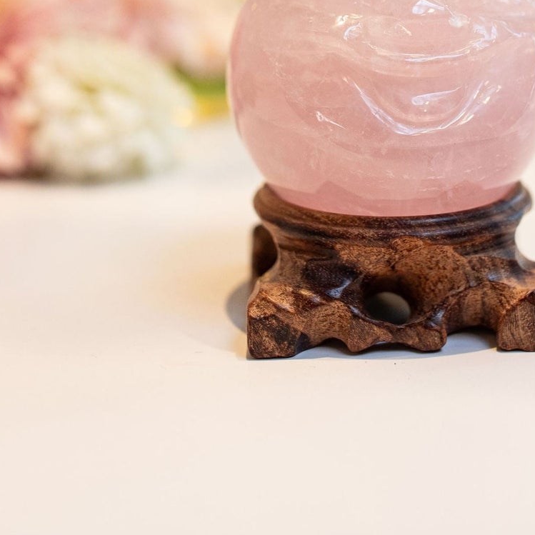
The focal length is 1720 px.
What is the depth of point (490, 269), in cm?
31.7
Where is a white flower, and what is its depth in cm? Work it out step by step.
Position in the image: (101, 109)
Edge pixels: (27, 91), (180, 130)
Size in the image = sqrt((180 - 27)^2 + (130 - 91)^2) = 158 px
Actual size: about 3.9 cm
Depth = focal length * actual size / size in the image = 1720 * 3.9 / 158 = 42.5 cm
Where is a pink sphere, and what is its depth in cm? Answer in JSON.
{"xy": [390, 70], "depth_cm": 30.8}
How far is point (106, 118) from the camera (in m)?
0.420
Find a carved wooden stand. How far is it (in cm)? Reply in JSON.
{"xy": [401, 263], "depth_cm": 31.5}
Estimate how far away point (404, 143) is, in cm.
31.0
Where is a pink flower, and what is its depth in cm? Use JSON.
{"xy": [152, 6], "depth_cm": 47.6}
